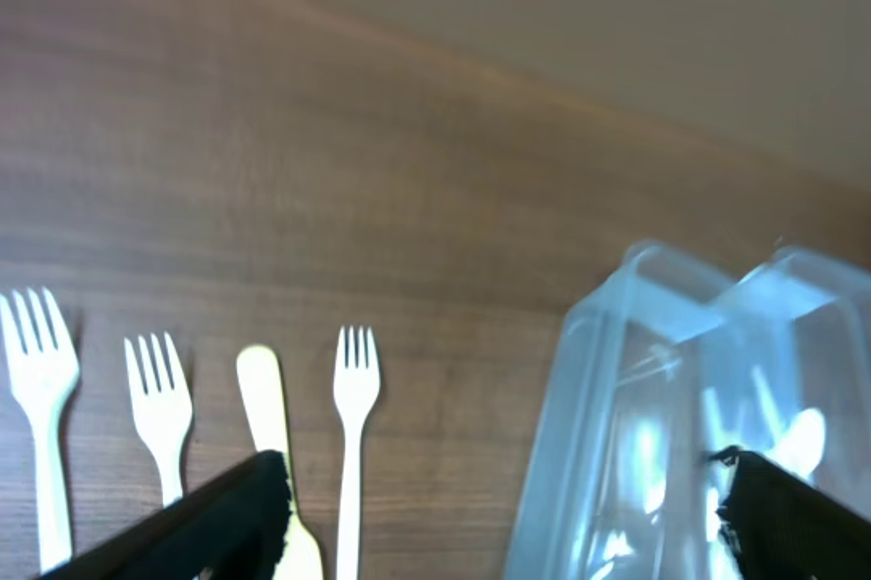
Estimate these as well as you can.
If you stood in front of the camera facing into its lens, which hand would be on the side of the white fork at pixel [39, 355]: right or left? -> Right
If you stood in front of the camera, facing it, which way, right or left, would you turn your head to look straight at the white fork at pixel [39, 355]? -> Right
